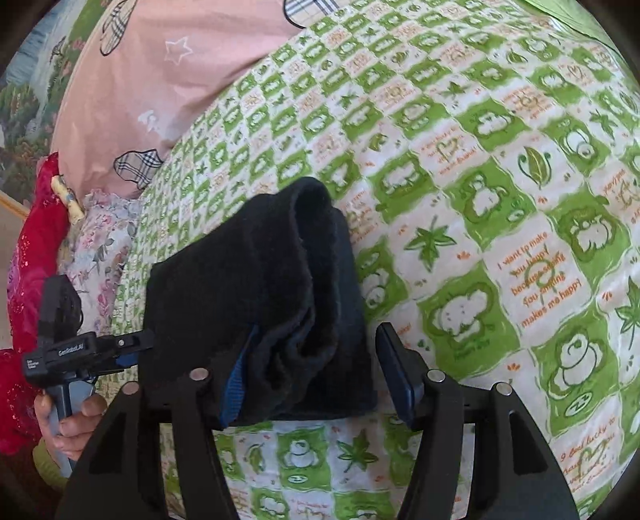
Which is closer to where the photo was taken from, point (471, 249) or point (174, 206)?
point (471, 249)
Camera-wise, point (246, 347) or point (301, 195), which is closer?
point (246, 347)
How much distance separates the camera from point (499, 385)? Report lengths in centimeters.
6.1 cm
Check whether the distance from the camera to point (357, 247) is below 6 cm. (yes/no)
no
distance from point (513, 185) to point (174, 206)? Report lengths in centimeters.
44.7 cm
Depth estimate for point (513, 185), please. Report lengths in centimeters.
9.4 cm
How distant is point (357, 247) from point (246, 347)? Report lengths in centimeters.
9.2 cm
